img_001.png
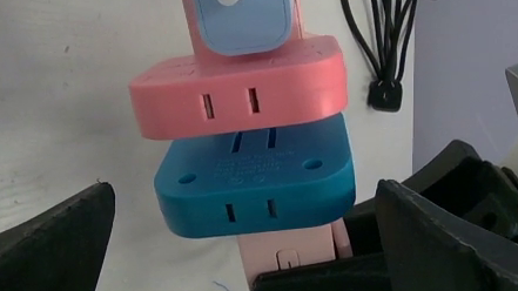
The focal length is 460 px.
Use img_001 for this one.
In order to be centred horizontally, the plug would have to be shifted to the left.
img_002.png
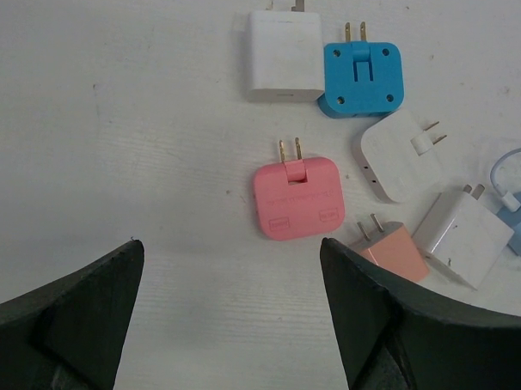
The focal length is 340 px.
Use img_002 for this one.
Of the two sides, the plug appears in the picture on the right.
